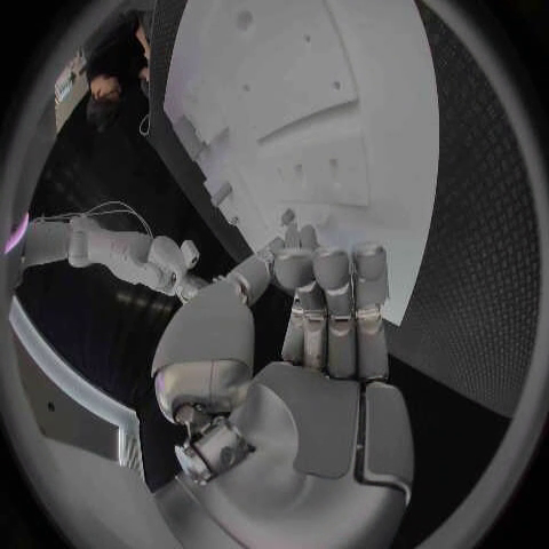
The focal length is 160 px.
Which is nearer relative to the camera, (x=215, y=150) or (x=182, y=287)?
(x=215, y=150)

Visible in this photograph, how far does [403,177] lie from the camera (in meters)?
0.082

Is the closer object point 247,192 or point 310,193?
point 310,193

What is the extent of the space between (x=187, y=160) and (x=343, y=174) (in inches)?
15.16

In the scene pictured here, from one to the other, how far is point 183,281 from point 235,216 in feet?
0.611

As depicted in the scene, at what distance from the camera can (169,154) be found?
1.169ft

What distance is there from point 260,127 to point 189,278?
1.080 ft

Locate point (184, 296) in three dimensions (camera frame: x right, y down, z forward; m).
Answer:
(-0.229, 0.043, 0.341)

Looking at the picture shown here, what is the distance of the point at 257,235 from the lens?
0.327 metres

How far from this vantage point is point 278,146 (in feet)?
0.450

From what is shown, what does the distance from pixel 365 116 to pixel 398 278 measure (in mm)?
135

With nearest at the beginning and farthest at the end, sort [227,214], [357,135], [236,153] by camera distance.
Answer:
[357,135], [236,153], [227,214]

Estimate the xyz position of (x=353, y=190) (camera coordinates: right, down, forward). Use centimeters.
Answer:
(6.3, -5.6, 11.2)

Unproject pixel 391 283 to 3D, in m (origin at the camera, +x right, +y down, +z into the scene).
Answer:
(0.131, 0.007, 0.151)

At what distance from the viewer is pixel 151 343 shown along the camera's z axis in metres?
1.109

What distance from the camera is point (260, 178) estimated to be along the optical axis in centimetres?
18.9

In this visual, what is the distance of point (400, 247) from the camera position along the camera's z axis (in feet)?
0.389

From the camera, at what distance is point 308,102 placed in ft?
0.274

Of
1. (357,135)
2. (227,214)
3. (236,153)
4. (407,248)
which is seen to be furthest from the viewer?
(227,214)

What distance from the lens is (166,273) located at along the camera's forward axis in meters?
0.314

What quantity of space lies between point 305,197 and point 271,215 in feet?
0.304

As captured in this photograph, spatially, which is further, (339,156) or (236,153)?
(236,153)

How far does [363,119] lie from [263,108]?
0.084 m
